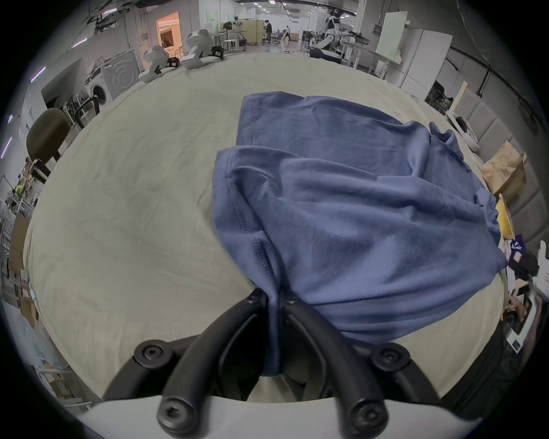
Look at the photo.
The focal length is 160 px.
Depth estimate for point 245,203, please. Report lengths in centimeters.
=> 10.7 centimeters.
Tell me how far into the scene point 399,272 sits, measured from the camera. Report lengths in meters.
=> 0.093 meters.
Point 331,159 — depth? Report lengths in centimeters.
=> 14.2 centimeters.
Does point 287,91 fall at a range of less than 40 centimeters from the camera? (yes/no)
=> Yes.
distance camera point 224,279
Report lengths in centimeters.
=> 9.3 centimeters.
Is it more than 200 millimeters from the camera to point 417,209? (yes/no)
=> No.
